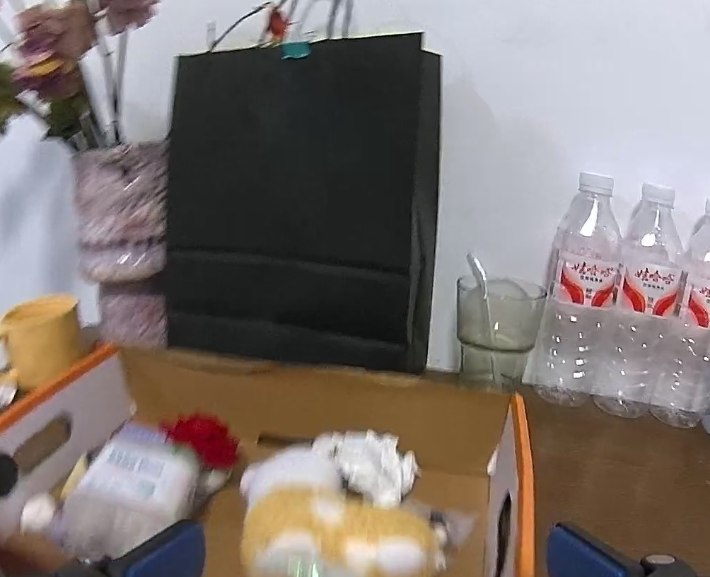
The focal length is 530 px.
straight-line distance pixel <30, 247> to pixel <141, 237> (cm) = 37
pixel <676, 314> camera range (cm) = 43
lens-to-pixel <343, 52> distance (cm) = 42
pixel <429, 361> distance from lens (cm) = 57
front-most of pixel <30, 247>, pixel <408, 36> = pixel <408, 36>
